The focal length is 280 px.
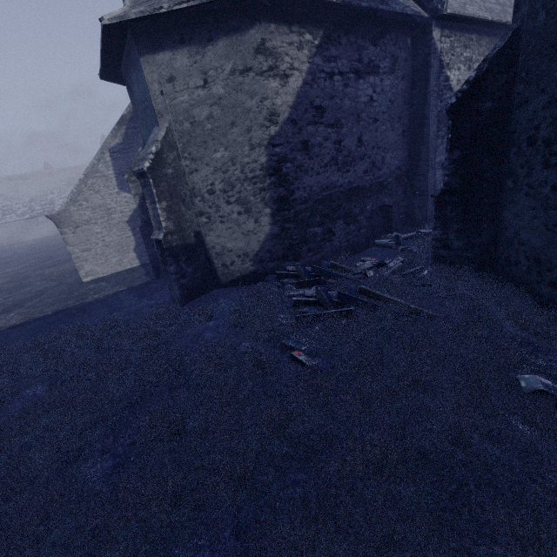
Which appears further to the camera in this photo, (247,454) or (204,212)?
(204,212)

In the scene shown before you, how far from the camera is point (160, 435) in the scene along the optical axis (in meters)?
4.09

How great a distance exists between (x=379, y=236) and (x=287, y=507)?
34.1 feet

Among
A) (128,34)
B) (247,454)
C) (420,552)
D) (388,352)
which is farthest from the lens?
(128,34)

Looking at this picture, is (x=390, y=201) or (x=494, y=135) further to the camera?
(x=390, y=201)

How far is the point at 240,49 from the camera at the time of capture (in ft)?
22.5

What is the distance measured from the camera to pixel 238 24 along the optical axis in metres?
6.67

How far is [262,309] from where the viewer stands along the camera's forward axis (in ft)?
22.5

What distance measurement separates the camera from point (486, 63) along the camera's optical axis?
5.38 metres

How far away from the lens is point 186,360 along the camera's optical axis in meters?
5.52

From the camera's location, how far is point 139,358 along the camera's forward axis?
6098 millimetres

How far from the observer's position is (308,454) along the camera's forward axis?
3.64m

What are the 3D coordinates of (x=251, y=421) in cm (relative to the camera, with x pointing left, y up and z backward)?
(36, -196, -381)

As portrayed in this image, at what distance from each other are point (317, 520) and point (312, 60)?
959cm

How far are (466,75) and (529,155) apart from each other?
789cm

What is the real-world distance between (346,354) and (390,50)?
9864mm

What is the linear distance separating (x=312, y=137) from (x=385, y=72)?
373 cm

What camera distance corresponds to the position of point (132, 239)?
1422 cm

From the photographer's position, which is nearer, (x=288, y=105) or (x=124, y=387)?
(x=124, y=387)

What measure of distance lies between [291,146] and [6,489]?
28.1ft

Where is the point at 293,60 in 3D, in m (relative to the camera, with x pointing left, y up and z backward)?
(-0.40, 5.68, -7.25)

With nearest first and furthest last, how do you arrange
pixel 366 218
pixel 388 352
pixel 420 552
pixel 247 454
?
pixel 420 552 → pixel 247 454 → pixel 388 352 → pixel 366 218

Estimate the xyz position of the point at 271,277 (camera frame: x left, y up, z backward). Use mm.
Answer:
(209, 42, -8914)
